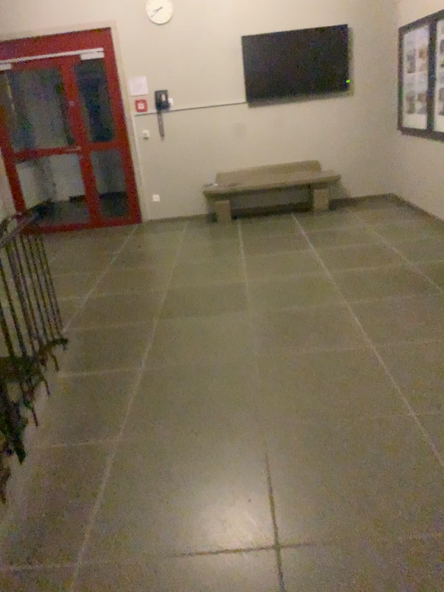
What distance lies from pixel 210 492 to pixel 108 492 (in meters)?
0.42

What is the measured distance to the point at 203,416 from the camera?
2.44 m

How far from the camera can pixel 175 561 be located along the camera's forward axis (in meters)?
1.67

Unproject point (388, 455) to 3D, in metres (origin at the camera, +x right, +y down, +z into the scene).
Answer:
(0.69, 0.68, 2.04)

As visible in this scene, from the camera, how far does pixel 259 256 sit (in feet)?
15.6

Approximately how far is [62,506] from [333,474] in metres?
1.08

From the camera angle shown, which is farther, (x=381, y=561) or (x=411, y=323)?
(x=411, y=323)

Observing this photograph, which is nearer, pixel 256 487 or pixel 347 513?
pixel 347 513

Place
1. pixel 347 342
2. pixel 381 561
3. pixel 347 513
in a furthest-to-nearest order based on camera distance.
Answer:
pixel 347 342 > pixel 347 513 > pixel 381 561

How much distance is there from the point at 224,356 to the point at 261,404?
1.90 feet

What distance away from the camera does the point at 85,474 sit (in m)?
2.13

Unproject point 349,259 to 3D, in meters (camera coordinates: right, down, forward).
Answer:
(1.14, -0.27, 4.43)

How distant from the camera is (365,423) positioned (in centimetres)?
225

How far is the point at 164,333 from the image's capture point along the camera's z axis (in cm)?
340

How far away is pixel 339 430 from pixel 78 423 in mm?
1273

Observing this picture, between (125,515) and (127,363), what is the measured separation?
48.9 inches

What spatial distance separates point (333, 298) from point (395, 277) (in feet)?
2.02

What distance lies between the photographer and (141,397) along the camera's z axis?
266cm

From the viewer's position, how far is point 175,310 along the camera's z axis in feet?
12.4

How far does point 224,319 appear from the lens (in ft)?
11.5

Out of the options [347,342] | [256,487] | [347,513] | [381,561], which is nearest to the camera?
[381,561]

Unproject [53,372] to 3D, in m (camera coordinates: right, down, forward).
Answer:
(-1.01, 0.50, 3.00)

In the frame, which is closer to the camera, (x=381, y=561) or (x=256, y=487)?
(x=381, y=561)
